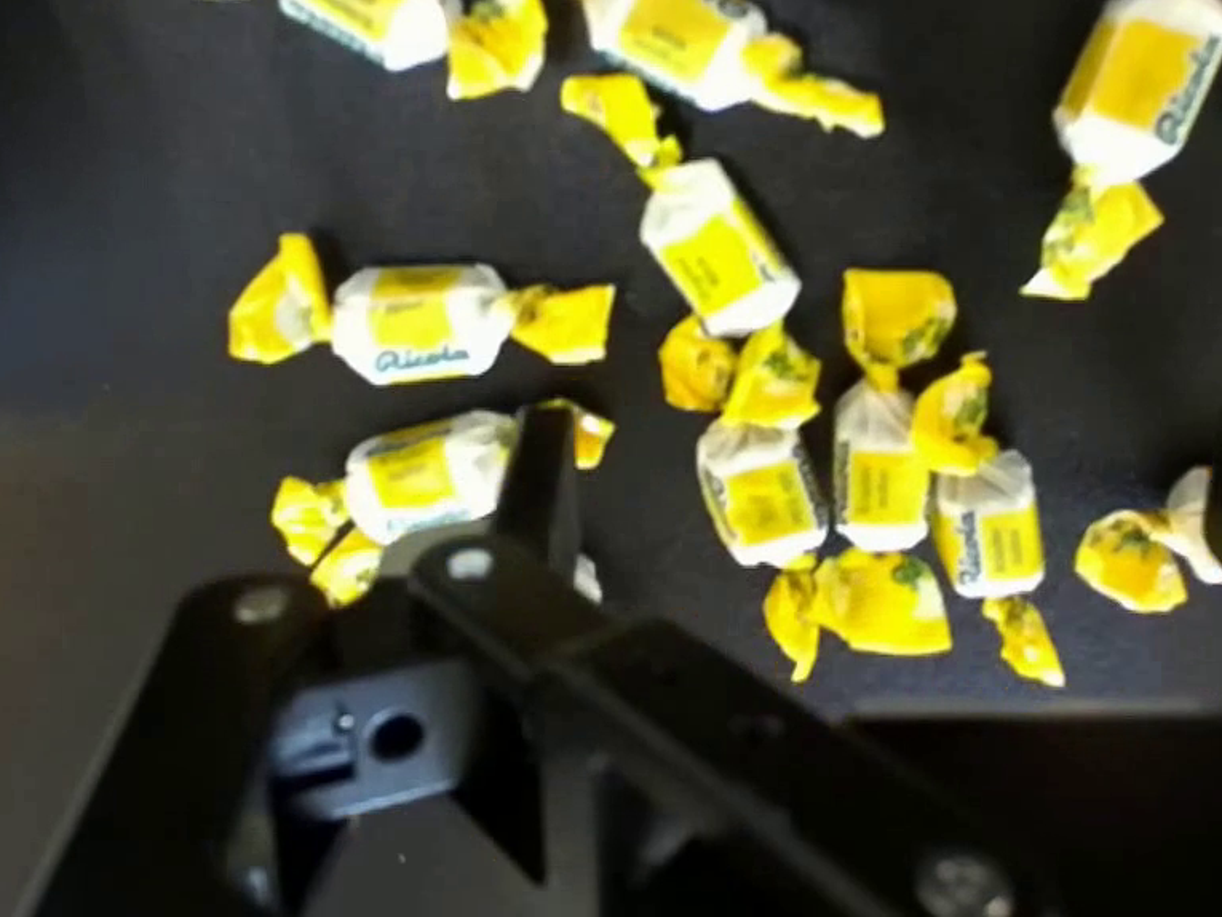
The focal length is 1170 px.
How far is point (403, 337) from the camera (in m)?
0.169
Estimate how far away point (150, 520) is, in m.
0.203
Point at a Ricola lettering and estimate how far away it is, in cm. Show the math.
Position in the image: (1182, 104)
Endpoints: (1164, 141), (1212, 38)
Span in pixels = √((1212 - 1164)² + (141 - 38)²) = 114 px
Physical span ≈ 1.3 cm
Distance = focal length × physical span / span in pixels = 1170 × 1.3 / 114 = 13.3 cm
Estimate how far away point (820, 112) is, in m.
0.152
